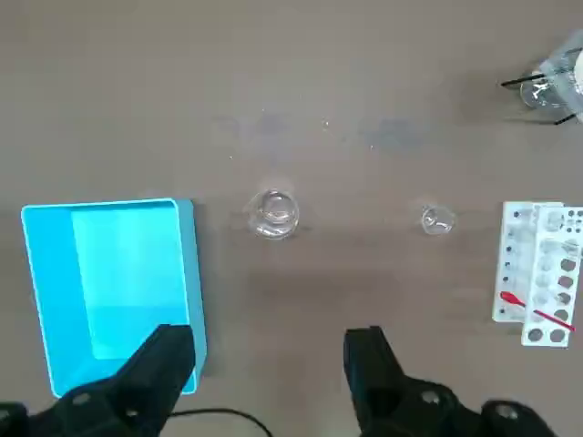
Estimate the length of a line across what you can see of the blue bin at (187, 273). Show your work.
Actual size ≈ 26.6 cm
Edges: (36, 307), (201, 290)
Apparent size = √((201 - 36)² + (307 - 290)²) = 166 px
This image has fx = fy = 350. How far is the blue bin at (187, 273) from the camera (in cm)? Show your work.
Distance = focal length × actual size / apparent size = 350 × 26.6 / 166 = 56.1 cm
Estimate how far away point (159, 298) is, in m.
0.658
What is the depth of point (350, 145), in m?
0.605
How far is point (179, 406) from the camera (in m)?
0.696
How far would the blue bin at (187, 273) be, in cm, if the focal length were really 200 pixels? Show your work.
Distance = focal length × actual size / apparent size = 200 × 26.6 / 166 = 32.0 cm
